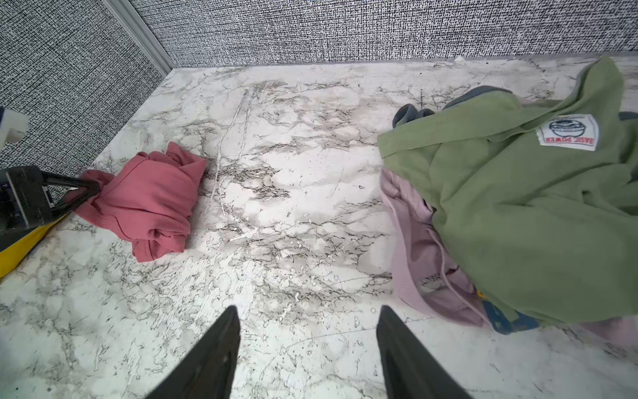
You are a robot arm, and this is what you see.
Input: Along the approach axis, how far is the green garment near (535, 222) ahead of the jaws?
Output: Still 0.073 m.
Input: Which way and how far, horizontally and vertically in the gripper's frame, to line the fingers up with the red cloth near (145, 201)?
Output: It's 0.243 m left and 0.076 m down.
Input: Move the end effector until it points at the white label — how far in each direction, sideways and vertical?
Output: 0.228 m right and 0.044 m up, roughly.
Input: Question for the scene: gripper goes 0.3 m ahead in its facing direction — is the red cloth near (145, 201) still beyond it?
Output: no
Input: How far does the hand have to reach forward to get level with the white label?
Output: The white label: 0.133 m.
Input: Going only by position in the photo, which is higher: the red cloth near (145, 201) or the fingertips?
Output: In the photo, the red cloth near (145, 201) appears higher than the fingertips.
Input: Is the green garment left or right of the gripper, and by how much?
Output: It's 0.167 m right.
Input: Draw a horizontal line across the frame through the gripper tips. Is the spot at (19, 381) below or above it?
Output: In the frame, the spot at (19, 381) is below the gripper tips.
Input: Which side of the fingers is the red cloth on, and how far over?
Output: 0.243 m left.
